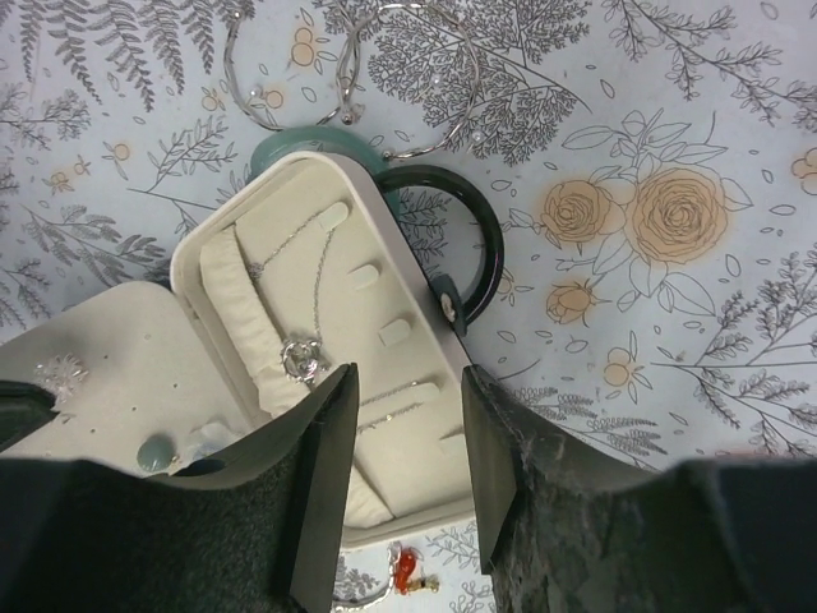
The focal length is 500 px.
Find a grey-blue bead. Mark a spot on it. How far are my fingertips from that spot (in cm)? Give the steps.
Where the fingertips would meet: pixel (410, 374), depth ≈ 14.9 cm
Grey-blue bead: pixel (157, 452), depth ≈ 22.0 cm
Forward = object depth − fingertip depth = 22.0 − 14.9 = 7.1 cm
Right of the fingertips ≈ -11.3 cm
Down from the fingertips ≈ 4.4 cm
Total distance = √(forward² + right² + down²) = √(7.1² + (-11.3)² + 4.4²) = 14.1 cm
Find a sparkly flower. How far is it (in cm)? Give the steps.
Pixel: (60, 376)
Edge pixels: (47, 361), (76, 390)
Size in the image = √((76 − 47)² + (390 − 361)²) = 41 px
Real size ≈ 1.8 cm
Depth = focal length × real size ÷ size in the image = 500 × 1.8 ÷ 41 = 22.0 cm
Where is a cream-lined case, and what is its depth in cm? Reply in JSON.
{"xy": [313, 220], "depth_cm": 20.5}
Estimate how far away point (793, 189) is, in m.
0.196
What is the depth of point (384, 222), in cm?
18.2
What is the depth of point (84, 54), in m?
0.247
